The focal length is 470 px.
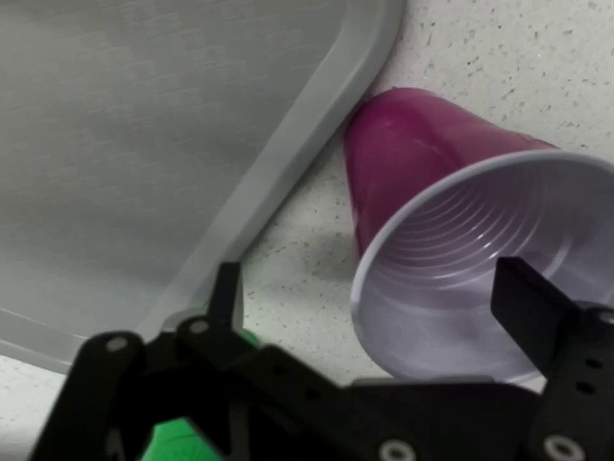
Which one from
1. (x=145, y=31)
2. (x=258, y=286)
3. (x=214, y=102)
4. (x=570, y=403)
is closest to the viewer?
(x=570, y=403)

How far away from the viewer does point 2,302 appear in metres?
0.269

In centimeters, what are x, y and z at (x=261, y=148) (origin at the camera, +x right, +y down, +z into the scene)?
(-2.3, -4.1, 23.4)

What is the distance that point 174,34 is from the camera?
20.1cm

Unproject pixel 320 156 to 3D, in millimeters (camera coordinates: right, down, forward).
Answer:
(7, -39, 245)

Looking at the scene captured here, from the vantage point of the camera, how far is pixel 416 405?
8.9cm

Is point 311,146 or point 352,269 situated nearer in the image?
point 311,146

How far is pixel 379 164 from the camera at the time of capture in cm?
17.3

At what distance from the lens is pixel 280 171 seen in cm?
23.6

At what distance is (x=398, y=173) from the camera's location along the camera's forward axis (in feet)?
0.517

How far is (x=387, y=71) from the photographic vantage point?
0.224 m

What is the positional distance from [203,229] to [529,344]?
0.563 ft

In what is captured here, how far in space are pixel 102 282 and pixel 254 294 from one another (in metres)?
0.091

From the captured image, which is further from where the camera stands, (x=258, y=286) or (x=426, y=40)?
(x=258, y=286)

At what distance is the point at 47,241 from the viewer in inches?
9.85

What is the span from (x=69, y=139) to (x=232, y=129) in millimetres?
80

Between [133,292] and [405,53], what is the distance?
0.654ft

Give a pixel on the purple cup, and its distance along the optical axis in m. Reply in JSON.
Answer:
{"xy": [411, 147], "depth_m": 0.164}
